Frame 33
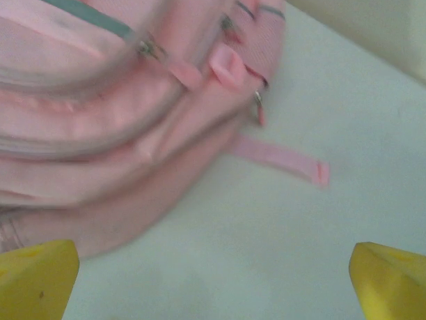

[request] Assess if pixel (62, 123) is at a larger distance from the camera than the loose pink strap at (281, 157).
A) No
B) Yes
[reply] A
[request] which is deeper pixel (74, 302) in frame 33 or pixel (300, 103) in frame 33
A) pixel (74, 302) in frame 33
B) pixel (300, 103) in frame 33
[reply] B
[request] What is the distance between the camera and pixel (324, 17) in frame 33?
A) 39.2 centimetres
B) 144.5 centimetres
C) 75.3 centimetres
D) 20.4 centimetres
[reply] A
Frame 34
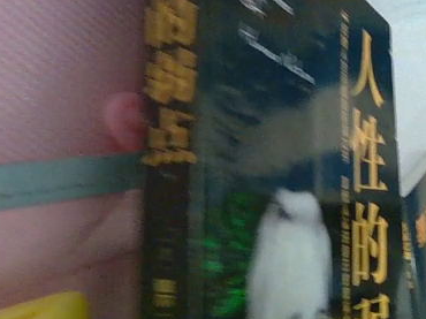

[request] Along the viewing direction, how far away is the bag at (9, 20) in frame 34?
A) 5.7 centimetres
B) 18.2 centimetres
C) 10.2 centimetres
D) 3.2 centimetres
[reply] C
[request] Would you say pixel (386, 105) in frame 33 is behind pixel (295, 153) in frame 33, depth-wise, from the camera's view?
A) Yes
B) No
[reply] A
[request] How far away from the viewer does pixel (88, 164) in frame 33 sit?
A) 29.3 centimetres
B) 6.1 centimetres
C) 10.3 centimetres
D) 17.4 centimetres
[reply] D
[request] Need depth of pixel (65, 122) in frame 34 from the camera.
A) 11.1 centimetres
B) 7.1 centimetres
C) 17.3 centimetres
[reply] A
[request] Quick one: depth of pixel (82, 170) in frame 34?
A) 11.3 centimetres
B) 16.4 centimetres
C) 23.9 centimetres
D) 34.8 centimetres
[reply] A
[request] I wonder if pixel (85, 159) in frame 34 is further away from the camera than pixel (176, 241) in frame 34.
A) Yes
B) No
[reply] A
